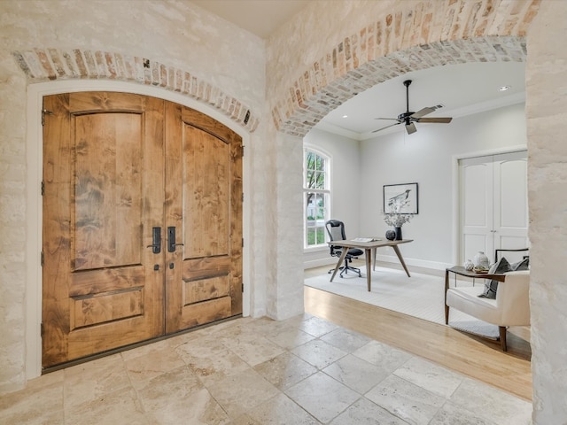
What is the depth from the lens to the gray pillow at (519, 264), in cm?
268.9
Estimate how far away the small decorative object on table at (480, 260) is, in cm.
296.5
